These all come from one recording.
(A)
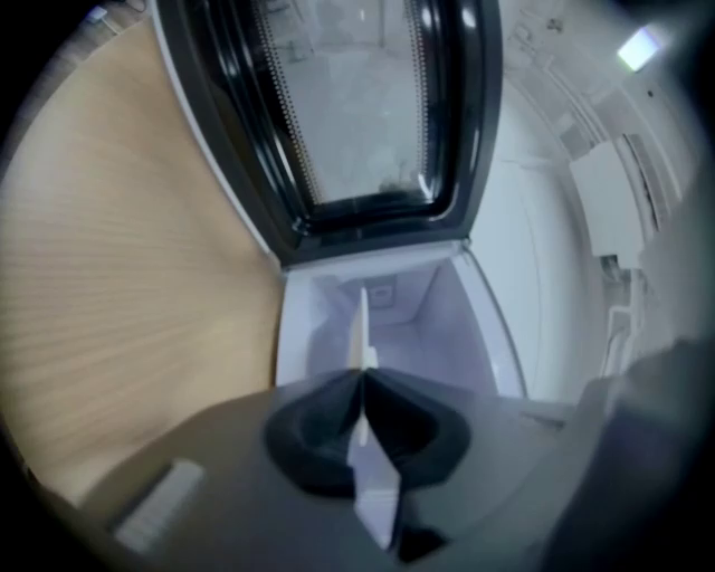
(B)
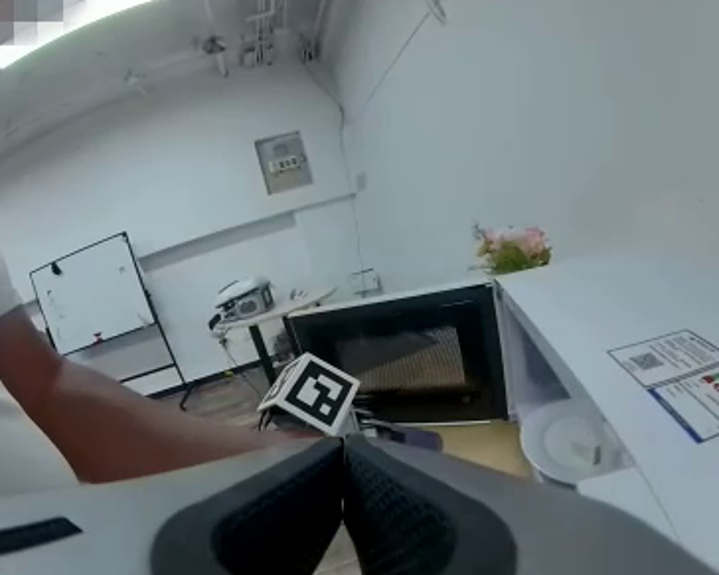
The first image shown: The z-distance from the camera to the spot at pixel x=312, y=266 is 21.0 cm.
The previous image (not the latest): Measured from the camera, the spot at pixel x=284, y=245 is 17.9 cm away.
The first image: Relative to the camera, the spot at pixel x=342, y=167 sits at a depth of 13.2 cm.
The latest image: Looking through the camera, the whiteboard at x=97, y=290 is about 226.1 cm away.
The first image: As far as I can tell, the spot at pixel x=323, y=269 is 21.2 cm from the camera.
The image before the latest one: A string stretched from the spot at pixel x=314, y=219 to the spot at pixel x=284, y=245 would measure 4.5 cm.
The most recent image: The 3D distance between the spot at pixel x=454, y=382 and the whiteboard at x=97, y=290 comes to 318.9 cm.
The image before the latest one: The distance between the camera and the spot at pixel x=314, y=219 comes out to 17.0 cm.
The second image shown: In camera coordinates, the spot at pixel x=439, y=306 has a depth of 44.3 cm.
